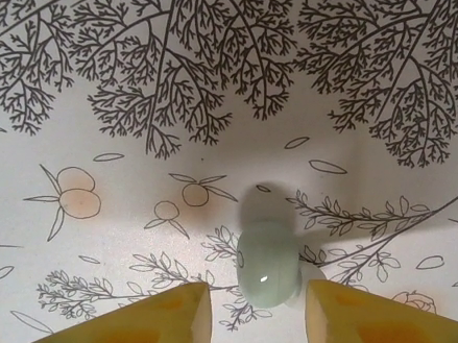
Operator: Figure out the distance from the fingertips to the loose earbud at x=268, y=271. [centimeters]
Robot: 0.7 centimeters
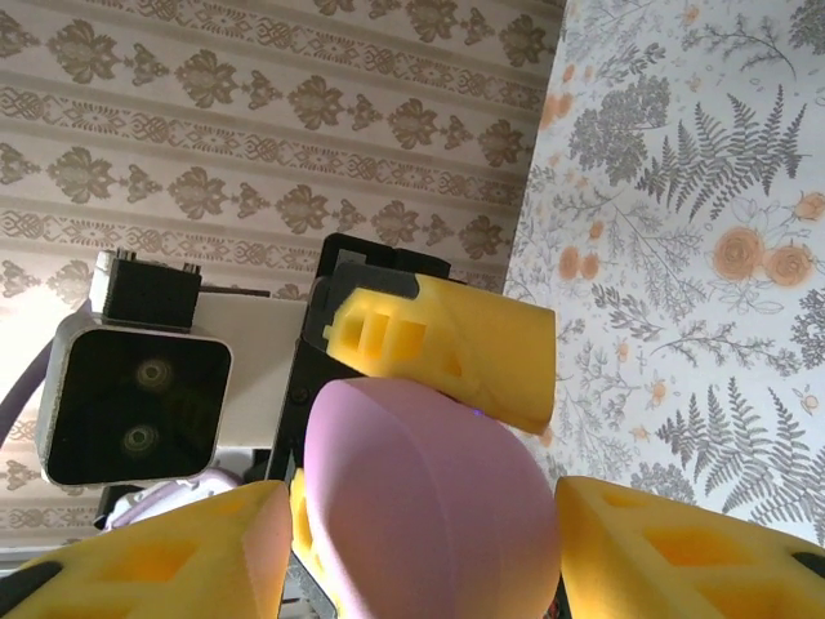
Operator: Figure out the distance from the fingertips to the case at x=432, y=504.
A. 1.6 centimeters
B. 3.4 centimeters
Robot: A. 1.6 centimeters
